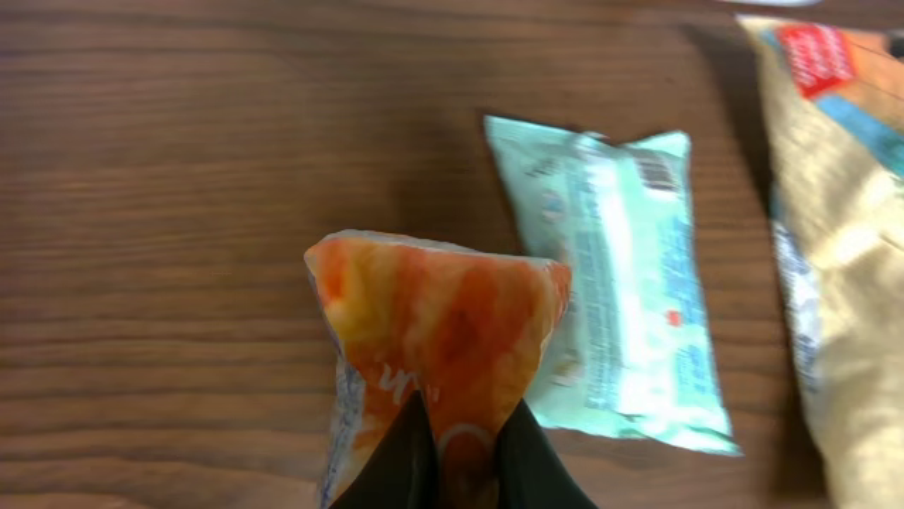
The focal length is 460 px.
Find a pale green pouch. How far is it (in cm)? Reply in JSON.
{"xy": [626, 383], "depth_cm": 14.3}
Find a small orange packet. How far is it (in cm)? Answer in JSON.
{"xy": [444, 311], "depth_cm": 8.2}
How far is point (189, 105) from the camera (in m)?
0.20
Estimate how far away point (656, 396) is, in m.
0.15
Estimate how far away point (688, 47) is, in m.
0.22
